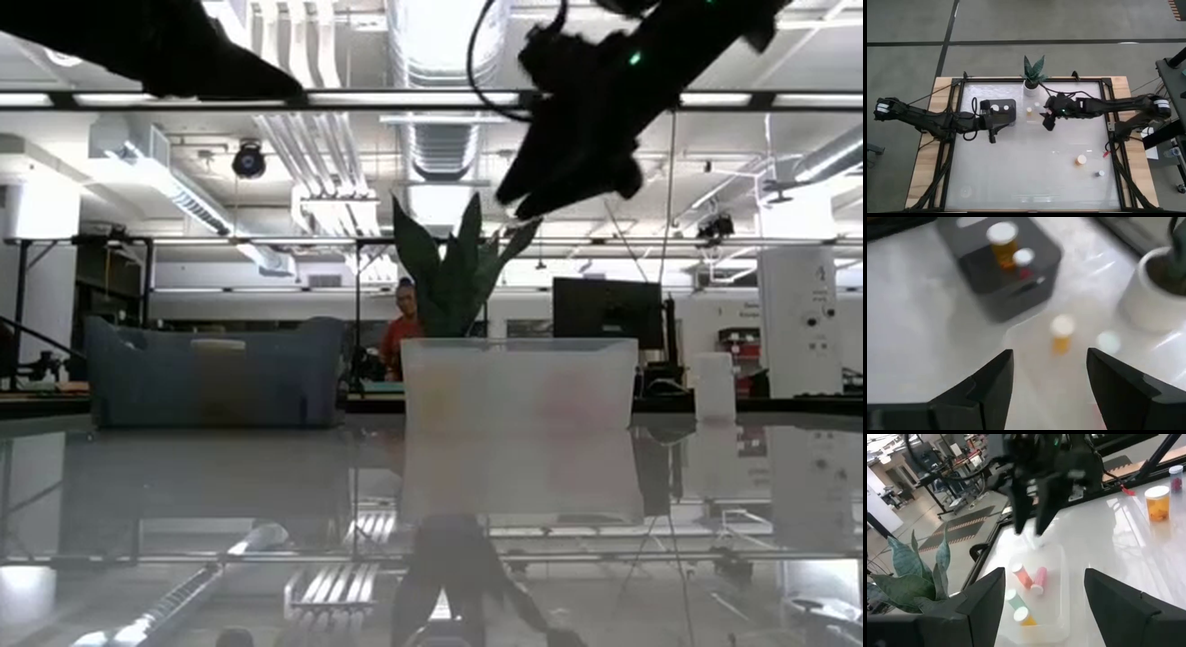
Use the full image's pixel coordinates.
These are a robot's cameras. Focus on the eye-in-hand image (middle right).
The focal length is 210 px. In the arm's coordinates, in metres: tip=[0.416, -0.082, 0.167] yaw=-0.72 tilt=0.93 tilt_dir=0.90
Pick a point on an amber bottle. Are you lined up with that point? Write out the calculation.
Amber bottle: at (1003, 244)
Where the gripper would land if it went straight down: (1053, 413)
Error right in the picture ≈ -0.068 m
Error up in the picture ≈ 0.230 m
Picture right, in the arm's axes = (cos(yaw), sin(yaw)) = (cos(-0.72), sin(-0.72)) = (0.752, -0.659)
Picture up, in the arm's axes = (-sin(yaw), cos(yaw)) = (0.659, 0.752)
Move = error right × picture right + error up × picture up = -0.068 × (0.752, -0.659) + 0.230 × (0.659, 0.752) = (0.100, 0.218) m
New position = tip + move = (0.416, -0.082) + (0.100, 0.218) = (0.516, 0.136) m
Distance to move = √(0.100² + 0.218²) = 0.240 m
Lined up (within 0.02 m)? 0.240 ≥ 0.02, so no
